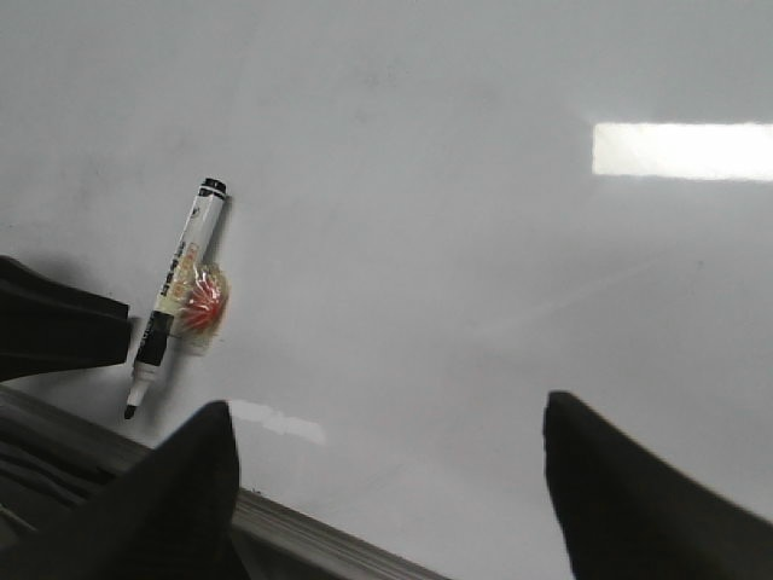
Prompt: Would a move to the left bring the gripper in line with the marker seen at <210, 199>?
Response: Yes.

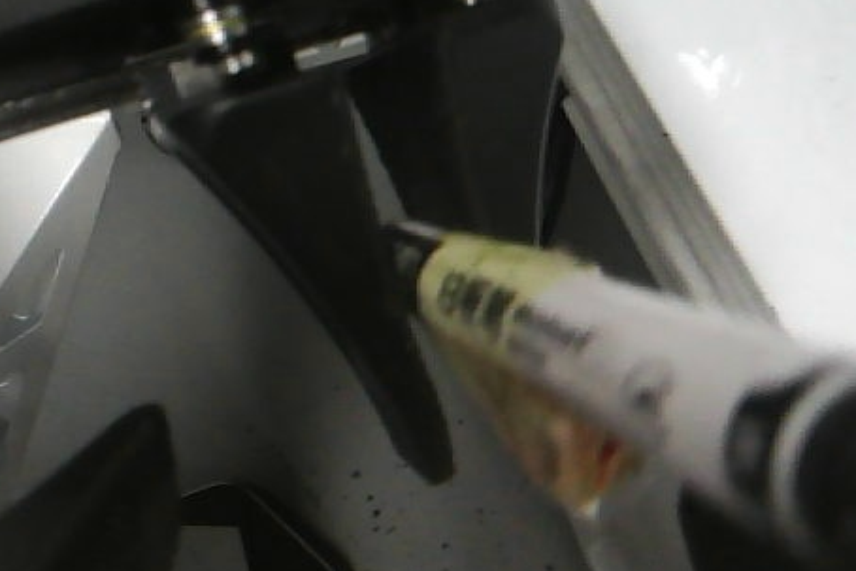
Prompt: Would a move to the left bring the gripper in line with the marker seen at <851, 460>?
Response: No.

